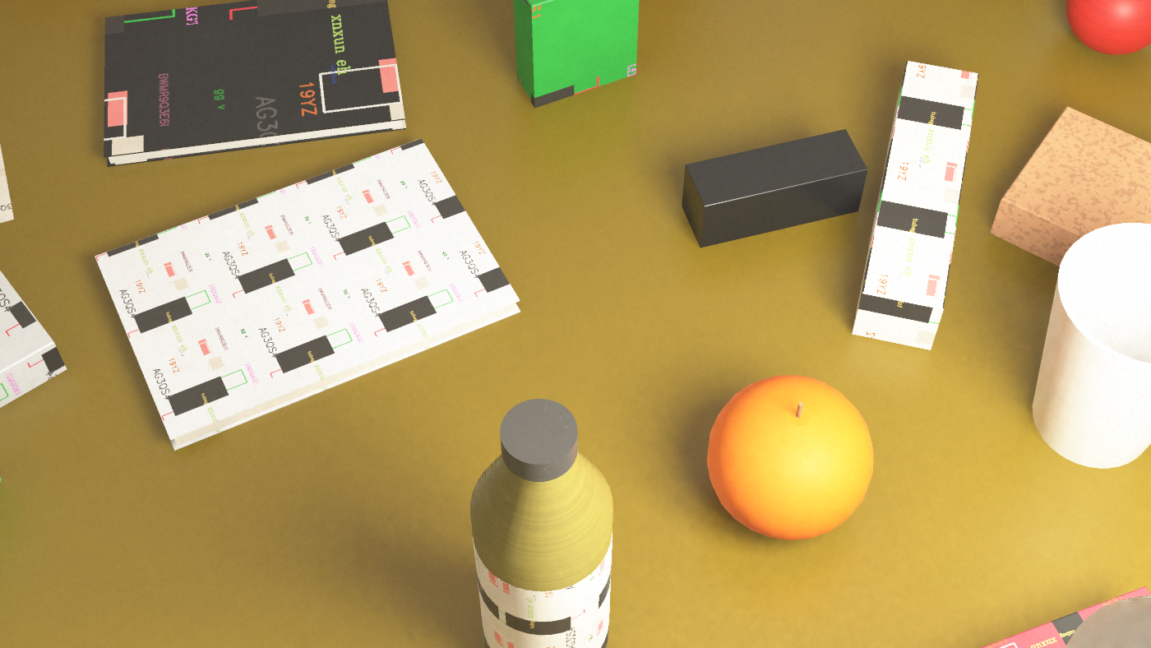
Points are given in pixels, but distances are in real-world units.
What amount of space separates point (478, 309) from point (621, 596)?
0.611 feet

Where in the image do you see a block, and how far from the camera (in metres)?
[773,187], 0.869 metres

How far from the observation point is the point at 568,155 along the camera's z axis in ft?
3.066

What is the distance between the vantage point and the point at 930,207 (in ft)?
2.817

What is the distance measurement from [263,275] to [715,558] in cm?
30.1

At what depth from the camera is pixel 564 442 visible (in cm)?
58.9

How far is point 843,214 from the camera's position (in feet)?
2.971

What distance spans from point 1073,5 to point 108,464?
2.103 ft

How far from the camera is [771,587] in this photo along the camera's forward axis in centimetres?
76.3

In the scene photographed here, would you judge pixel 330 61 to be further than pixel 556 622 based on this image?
Yes

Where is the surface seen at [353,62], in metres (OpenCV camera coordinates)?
(-0.140, -0.165, 0.969)

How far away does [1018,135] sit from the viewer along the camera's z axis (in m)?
0.944

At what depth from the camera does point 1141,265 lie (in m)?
0.776

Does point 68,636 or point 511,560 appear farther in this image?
point 68,636

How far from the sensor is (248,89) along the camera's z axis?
95.5 centimetres

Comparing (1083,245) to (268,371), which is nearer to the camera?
(1083,245)

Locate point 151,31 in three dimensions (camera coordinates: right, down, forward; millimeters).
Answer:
(-272, -188, 986)

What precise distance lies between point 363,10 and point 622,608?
0.450 meters

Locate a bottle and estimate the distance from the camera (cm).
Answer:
[543,535], 61.2 cm
